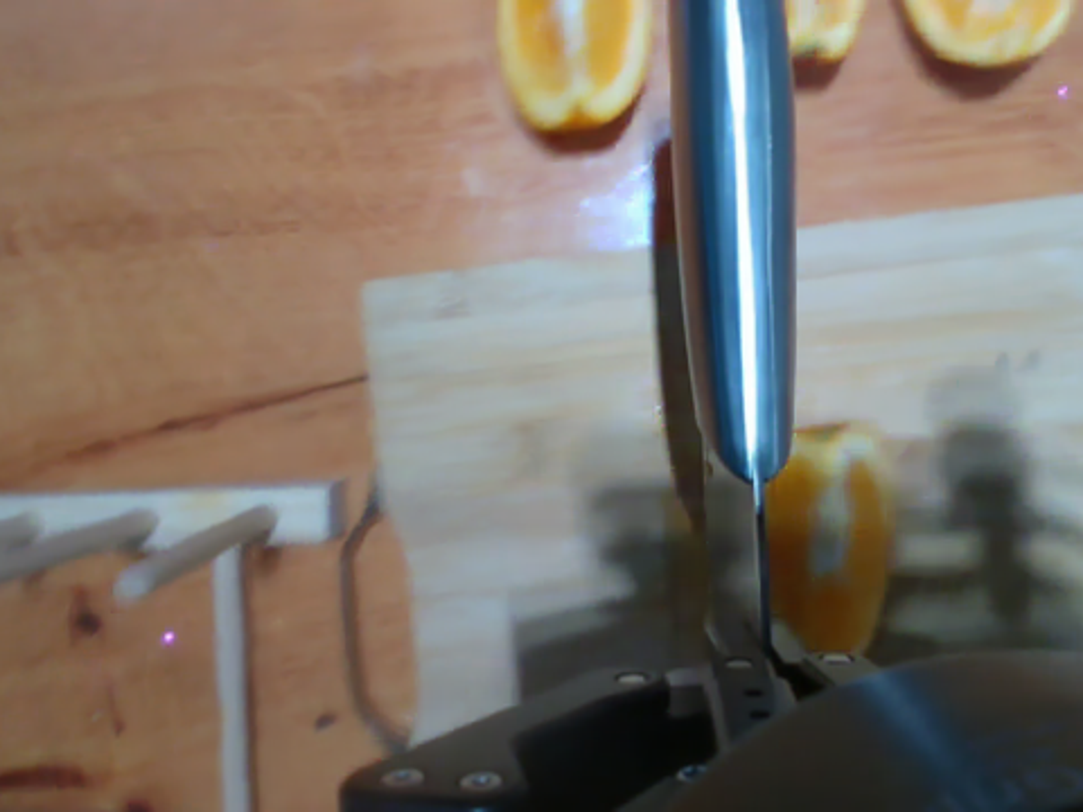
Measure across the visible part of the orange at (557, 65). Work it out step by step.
Real span ≈ 4.8 cm
Opposite edges: (504, 65), (646, 65)
Span in pixels = 646 - 504 = 142 px
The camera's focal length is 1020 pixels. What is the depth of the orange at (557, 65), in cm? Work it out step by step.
Depth = focal length * real span / span in pixels = 1020 * 4.8 / 142 = 34.5 cm
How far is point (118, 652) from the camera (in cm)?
37.9
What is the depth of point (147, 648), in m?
0.378
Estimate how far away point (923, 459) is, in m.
0.342
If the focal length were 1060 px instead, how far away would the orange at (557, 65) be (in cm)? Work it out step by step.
Depth = focal length * real span / span in pixels = 1060 * 4.8 / 142 = 35.8 cm
